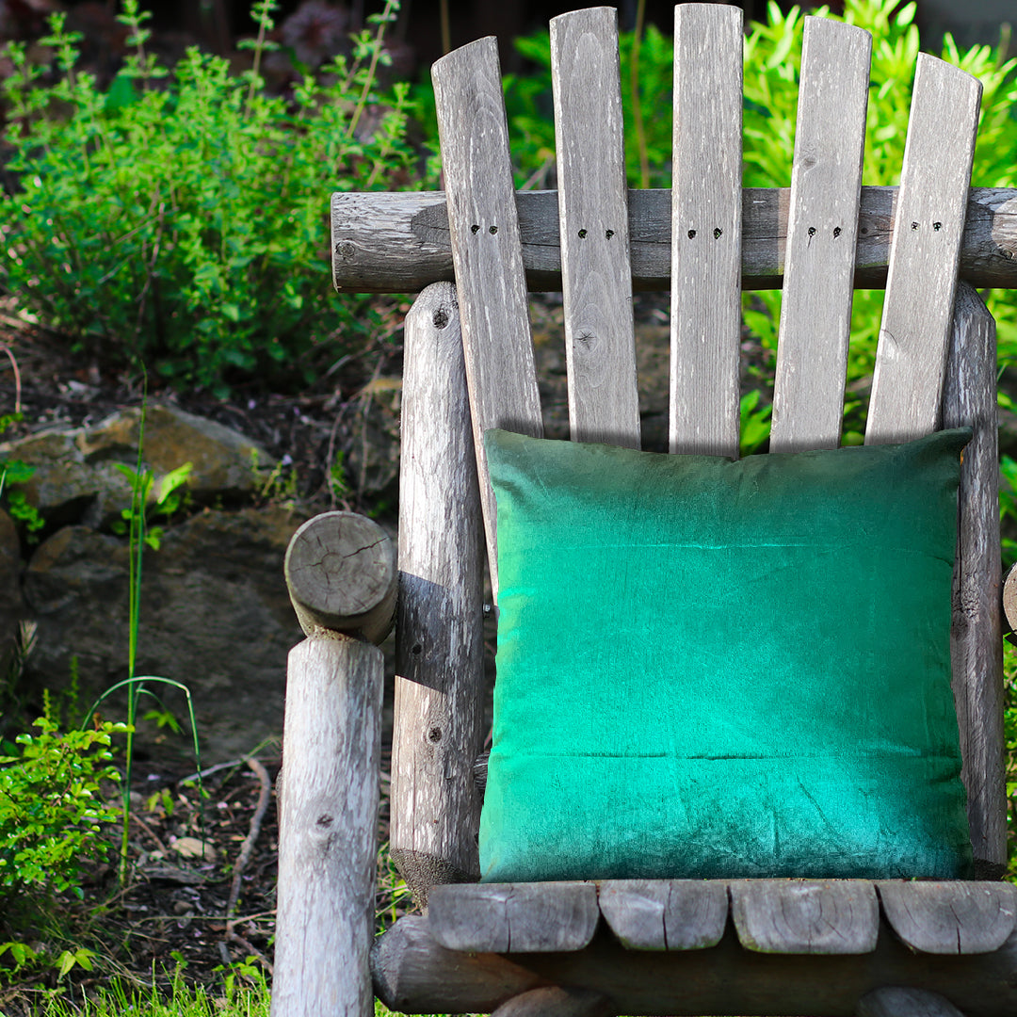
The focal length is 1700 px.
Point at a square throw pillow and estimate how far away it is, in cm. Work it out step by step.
Pixel: (724, 665)
Opposite edges: (500, 673), (948, 653)
Apparent span = √((948 - 500)² + (673 - 653)²) = 448 px
Actual span ≈ 39.2 cm
Depth = focal length · actual span / apparent span = 1700 · 39.2 / 448 = 148.8 cm
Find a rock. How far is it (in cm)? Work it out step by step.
Pixel: (178, 623)
Opposite edges: (24, 591), (294, 644)
Apparent span = √((294 - 24)² + (644 - 591)²) = 275 px
Actual span ≈ 37.7 cm
Depth = focal length · actual span / apparent span = 1700 · 37.7 / 275 = 233.1 cm
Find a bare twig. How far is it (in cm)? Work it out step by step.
Pixel: (243, 865)
Opposite edges: (227, 963), (259, 764)
Apparent span = √((259 - 227)² + (963 - 764)²) = 202 px
Actual span ≈ 25.6 cm
Depth = focal length · actual span / apparent span = 1700 · 25.6 / 202 = 215.4 cm
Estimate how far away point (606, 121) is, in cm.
173.3
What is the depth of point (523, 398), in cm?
173.1
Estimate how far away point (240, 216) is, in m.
2.29
